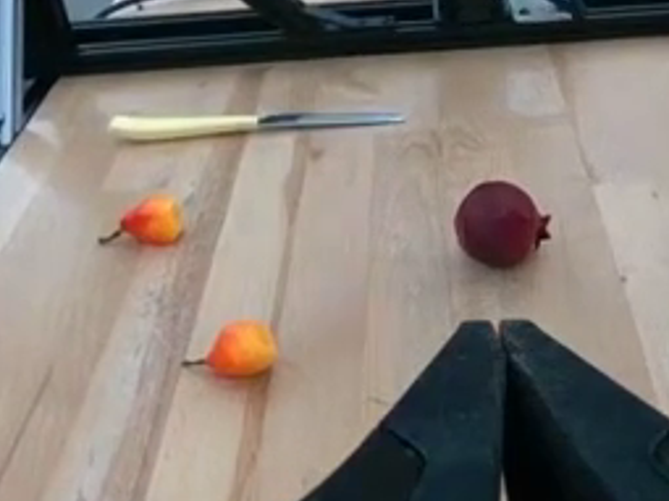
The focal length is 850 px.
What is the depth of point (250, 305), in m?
0.470
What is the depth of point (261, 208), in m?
0.545
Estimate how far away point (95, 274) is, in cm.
50.3
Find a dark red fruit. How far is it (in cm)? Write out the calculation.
Pixel: (499, 221)
Endpoints: (469, 191), (526, 256)
Size in the image = sqrt((526 - 469)**2 + (256 - 191)**2) = 86 px
Actual size ~ 4.8 cm
Distance = focal length * actual size / size in the image = 850 * 4.8 / 86 = 47.4 cm
